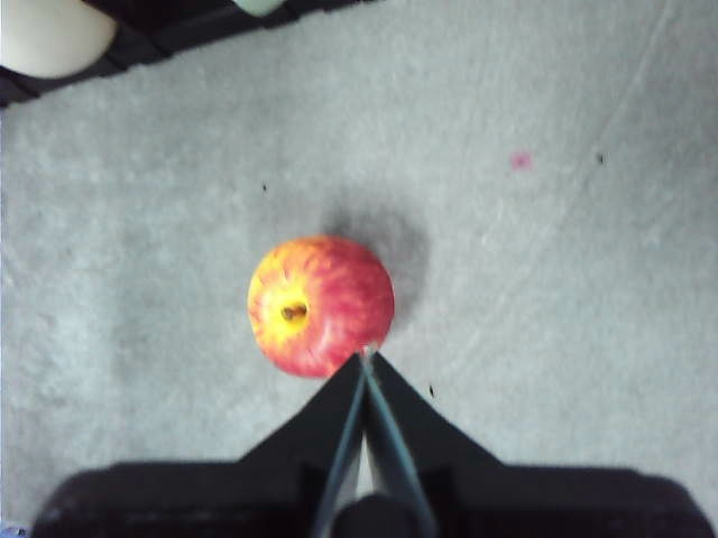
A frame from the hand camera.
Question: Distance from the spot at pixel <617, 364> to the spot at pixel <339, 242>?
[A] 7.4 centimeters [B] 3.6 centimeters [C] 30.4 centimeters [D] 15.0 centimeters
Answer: D

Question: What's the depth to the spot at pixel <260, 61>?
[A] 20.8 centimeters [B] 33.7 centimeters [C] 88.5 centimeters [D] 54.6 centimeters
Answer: B

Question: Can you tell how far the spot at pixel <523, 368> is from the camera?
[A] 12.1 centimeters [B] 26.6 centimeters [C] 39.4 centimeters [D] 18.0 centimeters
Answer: B

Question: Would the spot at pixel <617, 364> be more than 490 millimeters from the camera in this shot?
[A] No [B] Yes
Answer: A

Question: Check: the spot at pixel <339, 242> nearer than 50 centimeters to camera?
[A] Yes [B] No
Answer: A

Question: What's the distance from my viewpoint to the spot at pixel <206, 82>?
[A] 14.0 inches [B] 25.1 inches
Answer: A

